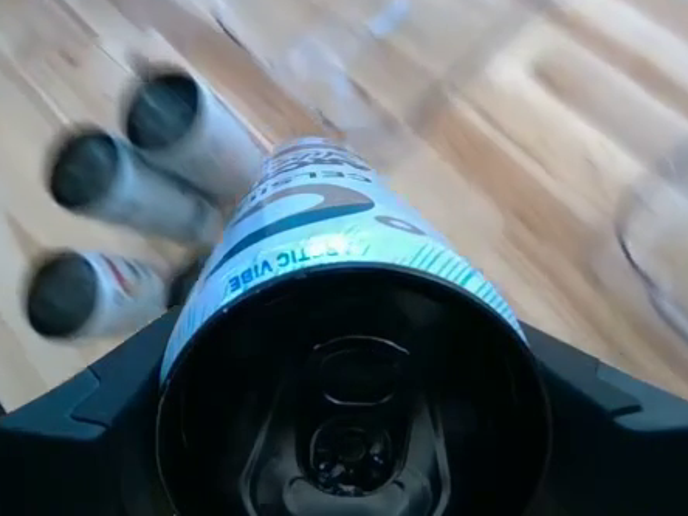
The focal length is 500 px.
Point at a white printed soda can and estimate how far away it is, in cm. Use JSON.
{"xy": [354, 402], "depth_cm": 7.2}
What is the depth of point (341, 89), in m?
0.43
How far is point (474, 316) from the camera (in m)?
0.07
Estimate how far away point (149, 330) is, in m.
0.09
